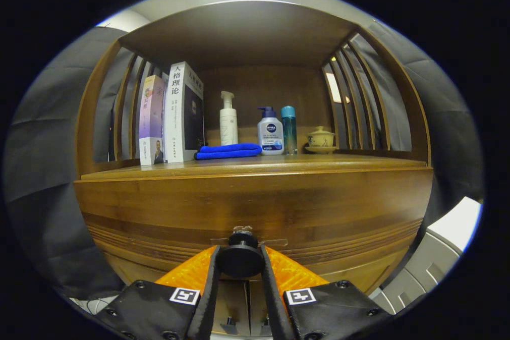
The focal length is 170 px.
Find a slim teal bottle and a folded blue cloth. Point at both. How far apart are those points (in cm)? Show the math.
Slim teal bottle: at (289, 128), depth ~ 38.5 cm
Folded blue cloth: at (228, 150), depth ~ 33.7 cm
Gap across the image ~ 16.7 cm
Depth gap = 38.5 - 33.7 = 4.8 cm
Straight-line distance = sqrt(gap across the image**2 + depth gap**2) = sqrt(16.7**2 + 4.8**2) = 17.4 cm
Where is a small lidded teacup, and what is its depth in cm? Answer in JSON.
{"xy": [321, 139], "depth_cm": 38.4}
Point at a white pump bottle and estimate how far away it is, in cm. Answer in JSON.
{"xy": [228, 120], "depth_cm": 38.0}
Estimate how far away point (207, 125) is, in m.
0.481
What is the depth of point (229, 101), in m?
0.382
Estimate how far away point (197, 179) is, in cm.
14.5
